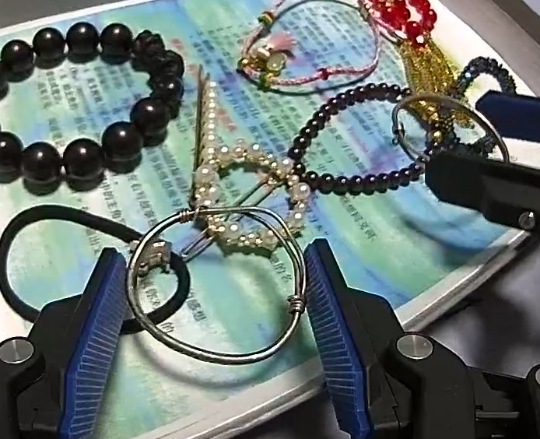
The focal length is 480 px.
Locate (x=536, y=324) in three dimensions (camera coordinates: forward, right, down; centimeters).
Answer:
(15.6, 9.9, 4.2)

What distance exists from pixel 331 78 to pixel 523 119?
3.41 inches

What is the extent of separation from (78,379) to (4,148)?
0.10 meters

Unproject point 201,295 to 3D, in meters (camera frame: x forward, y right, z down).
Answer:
(0.144, -0.020, 0.023)

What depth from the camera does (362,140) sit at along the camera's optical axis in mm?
190

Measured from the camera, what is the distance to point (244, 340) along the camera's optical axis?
13.9 centimetres

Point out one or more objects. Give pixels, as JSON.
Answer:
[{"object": "silver wire bangle", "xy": [218, 288]}]

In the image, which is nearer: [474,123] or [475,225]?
[475,225]

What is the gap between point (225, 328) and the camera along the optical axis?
0.459ft

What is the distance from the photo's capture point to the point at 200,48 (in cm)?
20.1

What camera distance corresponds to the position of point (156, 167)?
6.47 inches

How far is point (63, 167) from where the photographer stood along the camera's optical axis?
155 mm

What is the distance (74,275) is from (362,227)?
0.10m

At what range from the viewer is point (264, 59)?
0.20 meters

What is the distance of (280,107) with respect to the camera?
19.1 centimetres

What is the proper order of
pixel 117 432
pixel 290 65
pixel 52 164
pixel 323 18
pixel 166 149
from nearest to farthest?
pixel 117 432 → pixel 52 164 → pixel 166 149 → pixel 290 65 → pixel 323 18

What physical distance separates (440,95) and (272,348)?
13.9 centimetres

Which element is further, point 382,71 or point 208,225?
point 382,71
